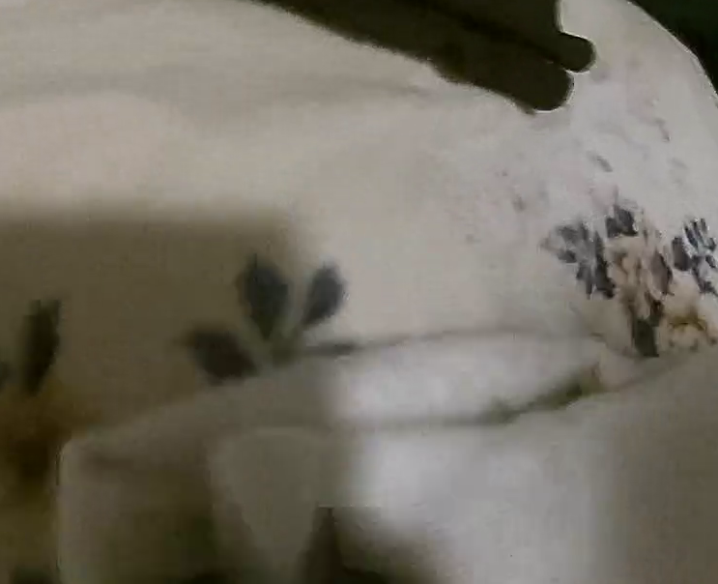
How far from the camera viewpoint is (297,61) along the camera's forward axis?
226 millimetres

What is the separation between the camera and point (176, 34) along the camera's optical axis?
20.0 cm

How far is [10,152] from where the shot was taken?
15.4 cm

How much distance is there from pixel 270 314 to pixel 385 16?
15.4cm

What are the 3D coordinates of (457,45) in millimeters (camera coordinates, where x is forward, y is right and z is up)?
(268, 50, 119)

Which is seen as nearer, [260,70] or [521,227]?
[260,70]

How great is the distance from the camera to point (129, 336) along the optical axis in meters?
0.157

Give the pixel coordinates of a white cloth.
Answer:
(513,503)

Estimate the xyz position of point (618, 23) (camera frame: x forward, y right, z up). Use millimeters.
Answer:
(415, 215, 222)

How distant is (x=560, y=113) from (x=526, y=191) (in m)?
0.081

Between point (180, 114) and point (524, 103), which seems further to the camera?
point (524, 103)

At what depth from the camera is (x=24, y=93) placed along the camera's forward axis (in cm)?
16.2

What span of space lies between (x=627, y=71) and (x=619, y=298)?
0.210 m

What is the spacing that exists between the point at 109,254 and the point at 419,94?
159 mm

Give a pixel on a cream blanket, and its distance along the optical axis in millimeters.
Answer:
[79,126], 169 millimeters

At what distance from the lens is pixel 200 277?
0.573ft

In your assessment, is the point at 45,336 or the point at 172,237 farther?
the point at 172,237

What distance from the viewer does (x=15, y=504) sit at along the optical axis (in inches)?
4.94

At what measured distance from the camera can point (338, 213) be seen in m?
0.210
